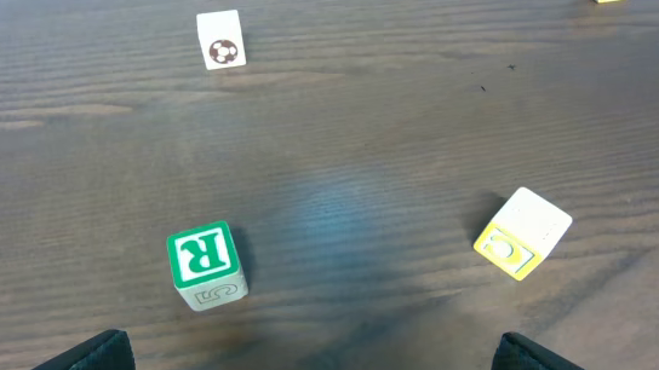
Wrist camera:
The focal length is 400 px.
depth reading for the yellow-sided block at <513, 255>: 20 centimetres
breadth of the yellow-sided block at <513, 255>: 3 centimetres
